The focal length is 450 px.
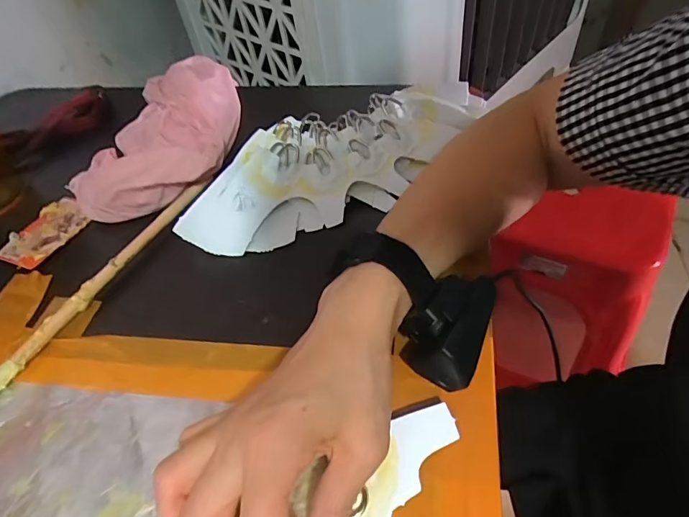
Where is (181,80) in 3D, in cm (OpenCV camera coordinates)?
(-16.0, -17.5, 43.7)

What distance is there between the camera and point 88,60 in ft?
2.10

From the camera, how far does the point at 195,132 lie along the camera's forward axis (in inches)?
15.56

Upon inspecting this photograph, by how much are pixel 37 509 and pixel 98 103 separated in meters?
0.39

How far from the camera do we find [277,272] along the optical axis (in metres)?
0.34

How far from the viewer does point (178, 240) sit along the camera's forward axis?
348mm

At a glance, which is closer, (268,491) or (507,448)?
(268,491)

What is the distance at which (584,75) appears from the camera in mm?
281

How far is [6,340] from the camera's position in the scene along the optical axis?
319 millimetres

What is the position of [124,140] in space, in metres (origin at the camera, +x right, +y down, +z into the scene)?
(-0.209, -0.111, 0.421)

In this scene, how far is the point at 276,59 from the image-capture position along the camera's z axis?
62.6 cm

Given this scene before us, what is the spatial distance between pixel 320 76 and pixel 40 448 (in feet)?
1.73

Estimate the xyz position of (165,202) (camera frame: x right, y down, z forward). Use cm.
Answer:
(-15.1, -4.7, 37.6)

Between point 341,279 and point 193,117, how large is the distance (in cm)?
24.3

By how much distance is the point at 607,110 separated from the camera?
0.855 feet

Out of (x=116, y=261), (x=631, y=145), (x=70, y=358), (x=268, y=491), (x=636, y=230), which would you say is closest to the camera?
(x=268, y=491)

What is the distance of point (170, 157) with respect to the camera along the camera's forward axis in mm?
354

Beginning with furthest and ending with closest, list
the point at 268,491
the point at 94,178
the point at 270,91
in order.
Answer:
the point at 270,91 > the point at 94,178 > the point at 268,491

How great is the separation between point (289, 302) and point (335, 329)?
0.09 metres

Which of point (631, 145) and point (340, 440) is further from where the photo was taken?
point (631, 145)

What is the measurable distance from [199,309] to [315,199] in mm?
124

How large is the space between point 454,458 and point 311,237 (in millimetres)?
190

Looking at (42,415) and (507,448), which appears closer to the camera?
(42,415)
